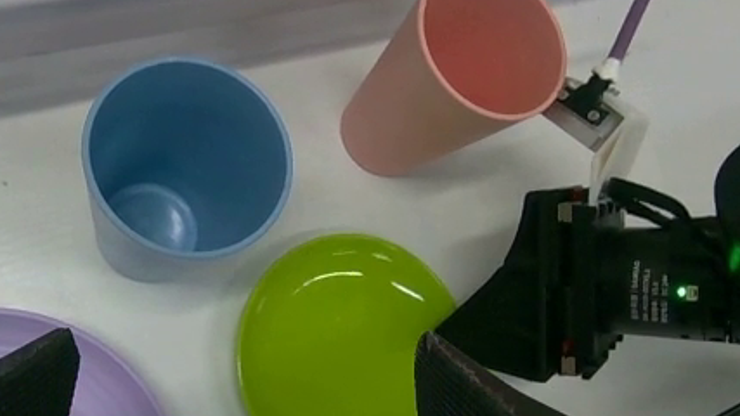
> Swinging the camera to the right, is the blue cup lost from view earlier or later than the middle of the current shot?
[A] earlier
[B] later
[A] earlier
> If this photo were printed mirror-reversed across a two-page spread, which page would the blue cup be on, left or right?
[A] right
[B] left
[A] right
